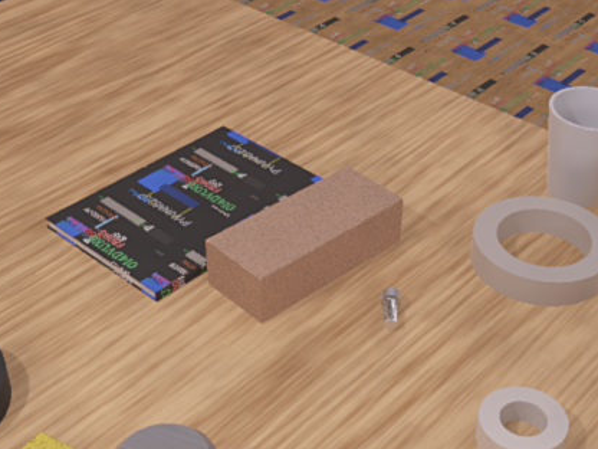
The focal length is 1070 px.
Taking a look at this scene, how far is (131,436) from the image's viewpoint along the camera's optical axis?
0.531 m

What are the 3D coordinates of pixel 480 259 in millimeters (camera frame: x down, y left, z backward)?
(27, -142, -832)

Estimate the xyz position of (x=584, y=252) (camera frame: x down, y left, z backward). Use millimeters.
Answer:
(23, -232, -862)

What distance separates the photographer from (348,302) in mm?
816

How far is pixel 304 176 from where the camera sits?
936 mm

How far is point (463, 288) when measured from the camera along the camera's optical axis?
830 millimetres

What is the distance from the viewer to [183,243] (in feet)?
2.815

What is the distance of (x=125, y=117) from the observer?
102.9 cm

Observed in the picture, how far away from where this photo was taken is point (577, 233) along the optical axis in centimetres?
86.7

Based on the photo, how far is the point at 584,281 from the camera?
31.66 inches

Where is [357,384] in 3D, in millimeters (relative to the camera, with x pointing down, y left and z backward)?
(112, -41, -746)

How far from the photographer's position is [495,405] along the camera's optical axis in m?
0.704
